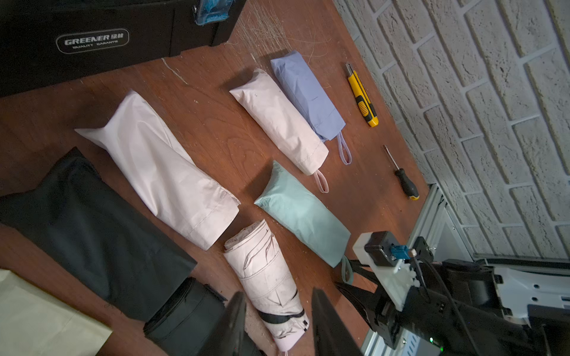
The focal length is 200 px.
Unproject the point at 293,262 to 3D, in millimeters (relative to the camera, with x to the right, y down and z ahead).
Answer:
(20, 117, 316)

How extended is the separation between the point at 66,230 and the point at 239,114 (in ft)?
0.77

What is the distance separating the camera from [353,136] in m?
0.47

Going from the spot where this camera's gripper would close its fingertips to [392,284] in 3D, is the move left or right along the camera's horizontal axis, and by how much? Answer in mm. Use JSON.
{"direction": "right", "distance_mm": 139}

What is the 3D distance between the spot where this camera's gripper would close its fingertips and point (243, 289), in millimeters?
199

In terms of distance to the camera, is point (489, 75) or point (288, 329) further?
point (489, 75)

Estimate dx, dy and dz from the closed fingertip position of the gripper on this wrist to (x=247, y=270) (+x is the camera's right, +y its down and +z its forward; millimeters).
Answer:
(-40, 48, 145)

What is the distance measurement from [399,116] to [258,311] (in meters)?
0.65

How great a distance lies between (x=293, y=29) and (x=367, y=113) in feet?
0.82

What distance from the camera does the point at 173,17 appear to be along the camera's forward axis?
0.22 metres

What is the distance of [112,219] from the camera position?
7.60 inches

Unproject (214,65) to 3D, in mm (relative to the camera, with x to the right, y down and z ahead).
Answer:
(-104, -173, 314)

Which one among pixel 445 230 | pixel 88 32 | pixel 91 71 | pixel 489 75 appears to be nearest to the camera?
pixel 88 32

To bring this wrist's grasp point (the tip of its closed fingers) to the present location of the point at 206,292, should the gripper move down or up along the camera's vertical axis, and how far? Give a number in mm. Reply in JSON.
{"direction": "down", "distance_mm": 63}

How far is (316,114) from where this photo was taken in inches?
14.63

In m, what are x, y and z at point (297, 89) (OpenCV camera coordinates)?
(0.030, -0.159, 0.361)

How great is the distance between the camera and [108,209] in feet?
0.64

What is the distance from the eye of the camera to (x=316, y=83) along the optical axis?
0.38 m

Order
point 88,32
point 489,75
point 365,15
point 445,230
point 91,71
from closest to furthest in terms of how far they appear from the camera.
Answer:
point 88,32 → point 91,71 → point 489,75 → point 365,15 → point 445,230

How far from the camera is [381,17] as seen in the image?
0.53 meters

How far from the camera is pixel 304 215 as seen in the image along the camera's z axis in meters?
0.30

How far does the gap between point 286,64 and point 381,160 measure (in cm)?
32.9

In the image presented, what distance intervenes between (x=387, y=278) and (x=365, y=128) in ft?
1.19

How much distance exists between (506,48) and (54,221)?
774 mm

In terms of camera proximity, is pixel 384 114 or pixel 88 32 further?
pixel 384 114

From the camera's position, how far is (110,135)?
0.19 m

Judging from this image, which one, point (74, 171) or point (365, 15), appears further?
point (365, 15)
